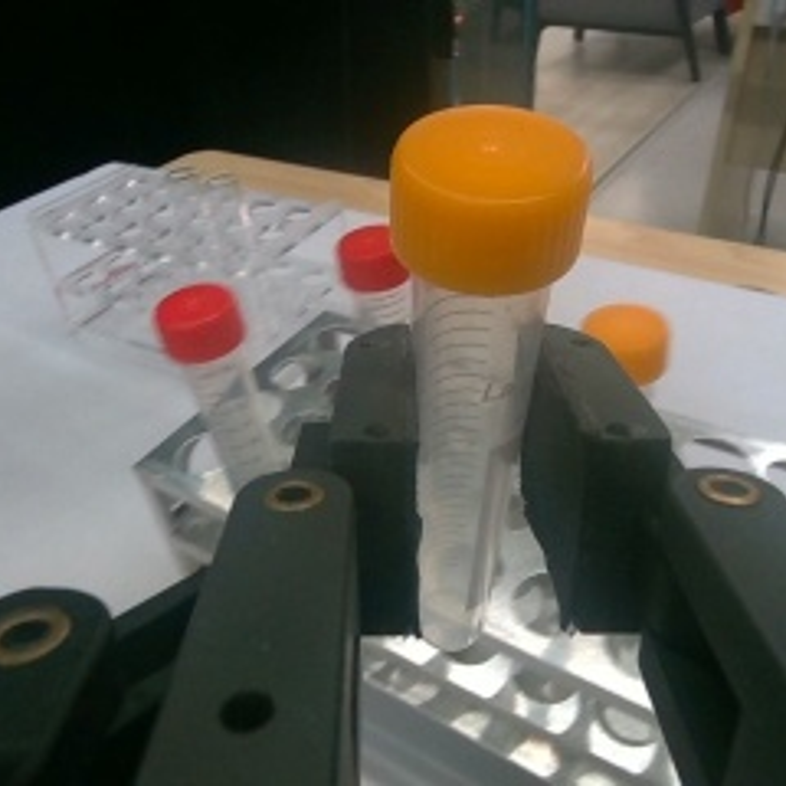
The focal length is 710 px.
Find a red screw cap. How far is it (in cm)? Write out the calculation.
Position in the image: (201, 322)
Endpoints: (161, 338), (238, 309)
Apparent span = sqrt((238 - 161)^2 + (338 - 309)^2) = 82 px
Actual span: about 1.9 cm
Depth = focal length * actual span / apparent span = 710 * 1.9 / 82 = 16.5 cm
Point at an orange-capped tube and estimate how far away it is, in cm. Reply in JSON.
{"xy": [489, 162], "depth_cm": 6.4}
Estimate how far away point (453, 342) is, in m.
0.074
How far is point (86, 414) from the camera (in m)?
0.363
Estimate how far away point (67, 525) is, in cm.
30.3
